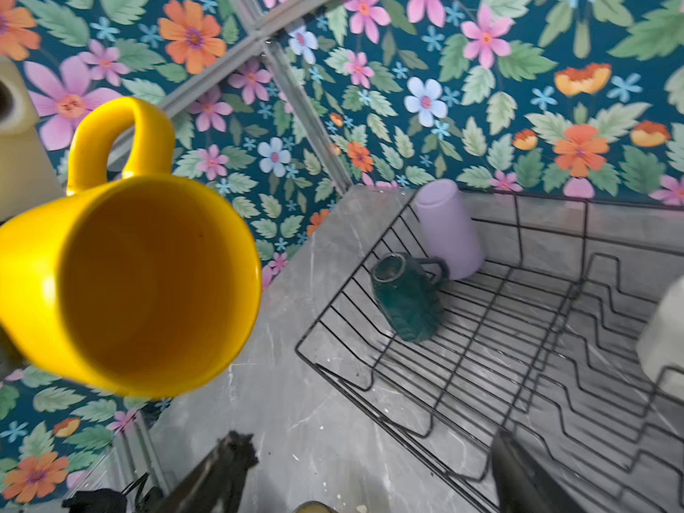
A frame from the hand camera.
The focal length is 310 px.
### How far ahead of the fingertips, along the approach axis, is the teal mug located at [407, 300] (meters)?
0.281

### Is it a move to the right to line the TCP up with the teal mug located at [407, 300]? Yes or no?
yes

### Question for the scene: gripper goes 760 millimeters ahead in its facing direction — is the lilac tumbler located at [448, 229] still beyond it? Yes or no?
no

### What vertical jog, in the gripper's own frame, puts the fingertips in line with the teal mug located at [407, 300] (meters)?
0.128 down

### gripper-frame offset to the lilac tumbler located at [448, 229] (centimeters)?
12.3 to the right / 6.3 down / 35.2 forward

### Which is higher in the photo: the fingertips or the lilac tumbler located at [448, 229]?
the lilac tumbler located at [448, 229]

